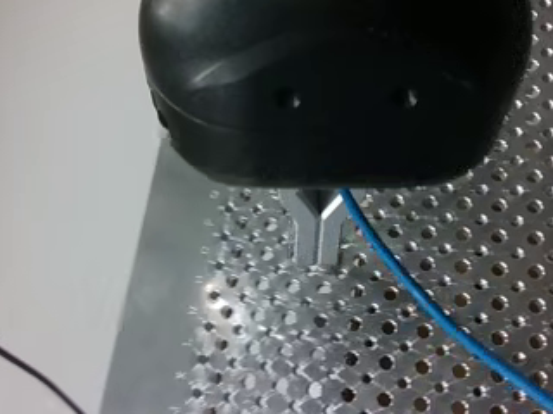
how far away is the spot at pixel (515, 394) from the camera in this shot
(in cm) About 28.0 centimetres from the camera.
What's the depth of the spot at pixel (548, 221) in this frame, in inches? It's roughly 12.2 inches from the lens.
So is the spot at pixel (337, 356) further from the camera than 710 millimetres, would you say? No
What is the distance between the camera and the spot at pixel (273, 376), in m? Around 0.308 metres.
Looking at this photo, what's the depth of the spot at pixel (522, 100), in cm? Somewhere near 33.9 centimetres.
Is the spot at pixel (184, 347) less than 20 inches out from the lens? Yes
